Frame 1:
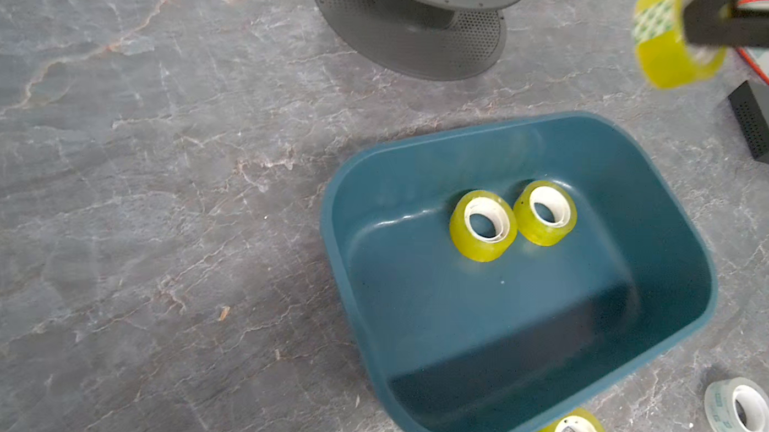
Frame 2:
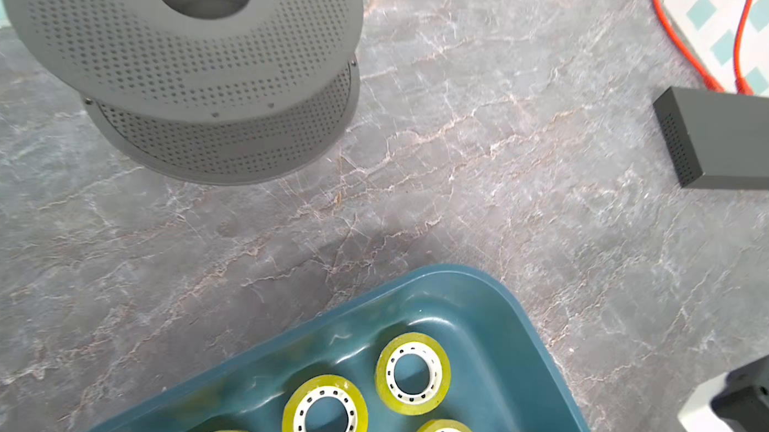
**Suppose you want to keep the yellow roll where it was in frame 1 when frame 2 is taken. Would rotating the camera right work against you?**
yes

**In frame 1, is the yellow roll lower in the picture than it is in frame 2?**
no

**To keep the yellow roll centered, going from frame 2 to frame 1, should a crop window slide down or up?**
up

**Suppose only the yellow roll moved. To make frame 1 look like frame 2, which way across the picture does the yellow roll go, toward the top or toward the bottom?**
toward the bottom

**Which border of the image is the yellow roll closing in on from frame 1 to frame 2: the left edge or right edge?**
left edge

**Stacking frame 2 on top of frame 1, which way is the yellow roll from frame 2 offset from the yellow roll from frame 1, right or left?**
left

